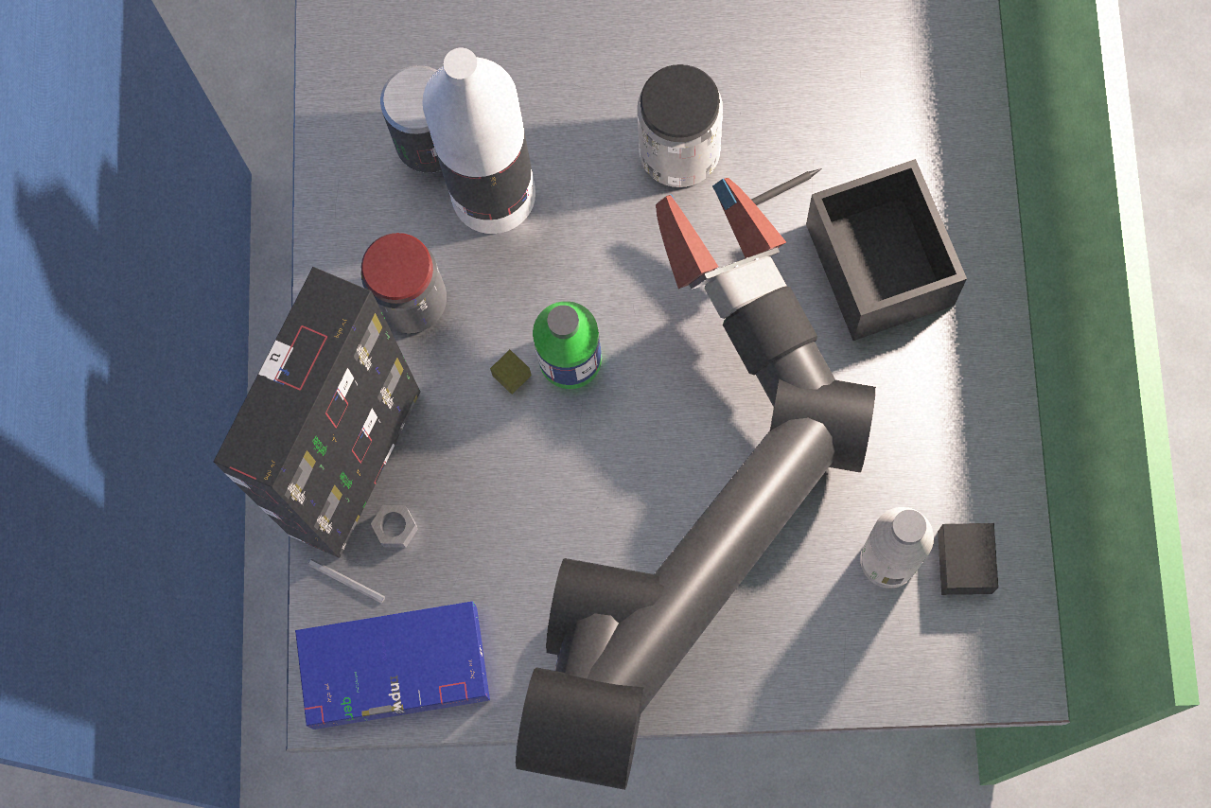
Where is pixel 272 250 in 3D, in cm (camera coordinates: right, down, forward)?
(-50.0, -23.1, 278.9)

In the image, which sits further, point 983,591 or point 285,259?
point 285,259

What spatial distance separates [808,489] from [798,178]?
37.4 cm

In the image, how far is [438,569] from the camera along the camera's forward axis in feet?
6.03

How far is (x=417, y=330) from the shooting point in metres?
1.89

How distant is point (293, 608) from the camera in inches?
72.16

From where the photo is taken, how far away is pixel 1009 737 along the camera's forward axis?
2.31m

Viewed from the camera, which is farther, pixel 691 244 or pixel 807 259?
pixel 807 259

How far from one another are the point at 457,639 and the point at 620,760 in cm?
32.9

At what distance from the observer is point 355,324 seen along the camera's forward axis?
1573 millimetres

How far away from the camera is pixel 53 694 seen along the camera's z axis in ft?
5.94

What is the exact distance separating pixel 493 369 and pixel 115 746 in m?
0.60

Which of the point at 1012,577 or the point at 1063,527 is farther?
the point at 1063,527

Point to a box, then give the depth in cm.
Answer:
[392, 665], 177.5 cm

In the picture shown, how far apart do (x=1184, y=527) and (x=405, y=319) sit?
1.31 m

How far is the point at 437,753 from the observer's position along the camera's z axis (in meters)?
2.58

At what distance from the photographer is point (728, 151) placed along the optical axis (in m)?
1.94

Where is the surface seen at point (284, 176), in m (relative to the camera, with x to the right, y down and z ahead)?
(-0.487, -0.345, 2.820)
